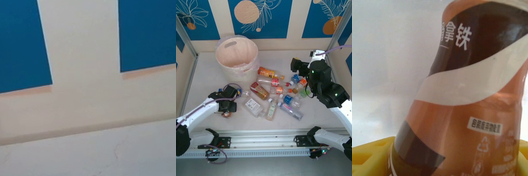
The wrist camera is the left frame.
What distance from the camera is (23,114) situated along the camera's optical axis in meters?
0.68

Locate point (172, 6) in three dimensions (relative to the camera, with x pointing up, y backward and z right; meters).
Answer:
(0.127, -0.598, 0.131)

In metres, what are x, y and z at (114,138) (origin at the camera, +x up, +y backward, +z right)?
(-0.101, -0.694, 0.051)

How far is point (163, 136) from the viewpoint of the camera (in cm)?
68.9

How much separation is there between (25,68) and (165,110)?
0.29 meters

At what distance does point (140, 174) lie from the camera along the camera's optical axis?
2.027 ft

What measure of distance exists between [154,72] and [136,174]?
0.19 meters

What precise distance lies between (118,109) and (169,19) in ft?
0.64

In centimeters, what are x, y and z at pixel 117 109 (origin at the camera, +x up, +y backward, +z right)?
(-4.3, -70.3, 5.7)

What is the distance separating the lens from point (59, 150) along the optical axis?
678 millimetres

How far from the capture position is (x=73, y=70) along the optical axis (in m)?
0.64

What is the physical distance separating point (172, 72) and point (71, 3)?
0.23m

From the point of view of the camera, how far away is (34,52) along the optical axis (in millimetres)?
603

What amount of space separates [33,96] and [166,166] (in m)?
0.27

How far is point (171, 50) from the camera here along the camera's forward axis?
64.5cm

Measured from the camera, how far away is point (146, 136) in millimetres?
692

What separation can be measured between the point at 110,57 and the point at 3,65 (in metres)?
0.19

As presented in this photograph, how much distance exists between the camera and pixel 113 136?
27.51 inches
